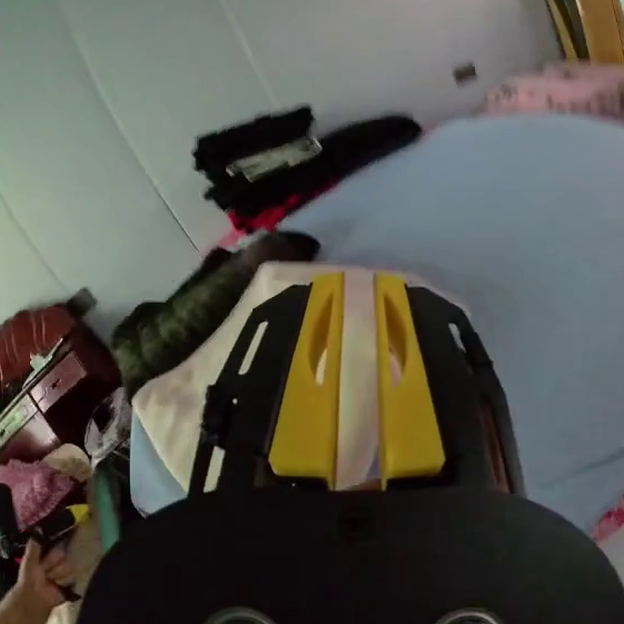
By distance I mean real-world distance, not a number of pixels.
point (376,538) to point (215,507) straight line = 3 cm
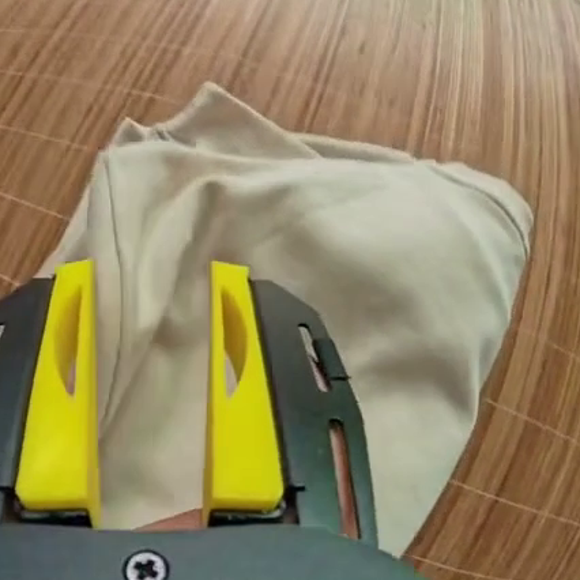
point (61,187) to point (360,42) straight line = 31 cm
